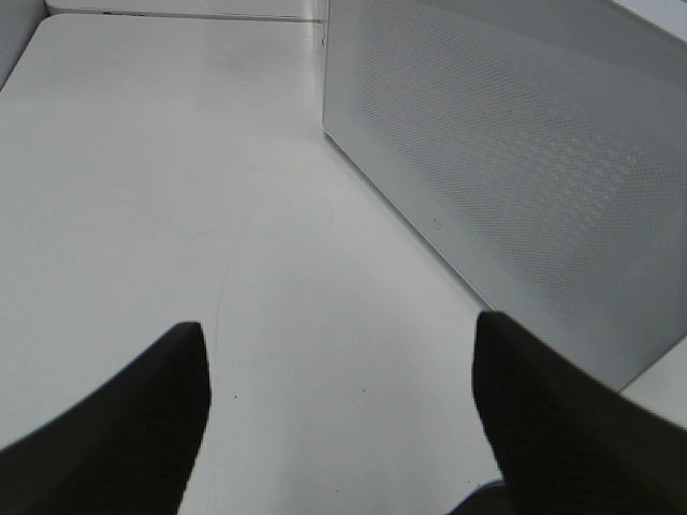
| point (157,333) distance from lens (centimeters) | 40.9 |
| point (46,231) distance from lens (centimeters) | 47.2 |
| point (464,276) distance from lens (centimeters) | 43.8 |
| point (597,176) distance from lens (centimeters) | 28.4 |
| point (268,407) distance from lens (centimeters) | 37.4 |
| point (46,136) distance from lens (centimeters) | 55.4 |
